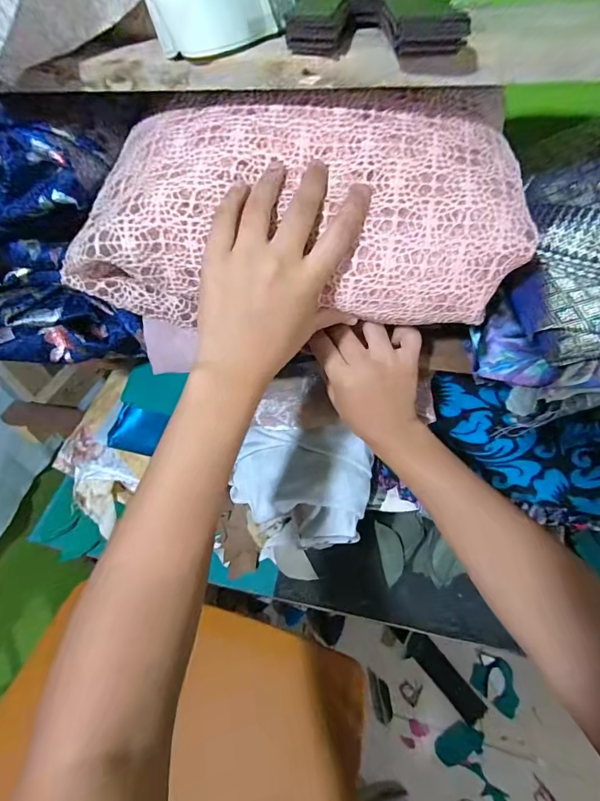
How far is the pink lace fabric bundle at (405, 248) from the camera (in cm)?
29.1
